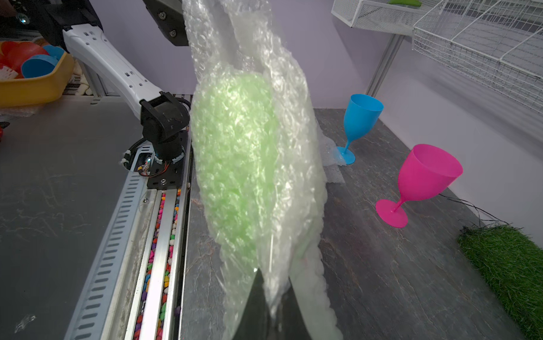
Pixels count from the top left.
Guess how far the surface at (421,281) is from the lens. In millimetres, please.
389 mm, roughly.
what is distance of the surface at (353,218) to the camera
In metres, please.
0.463 m, roughly.
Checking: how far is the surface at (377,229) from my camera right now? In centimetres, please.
45.3 cm or so.
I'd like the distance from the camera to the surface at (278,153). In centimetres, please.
About 9.2 cm.
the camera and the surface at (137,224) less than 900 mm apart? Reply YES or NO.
YES
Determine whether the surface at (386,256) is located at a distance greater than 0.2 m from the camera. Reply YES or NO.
YES
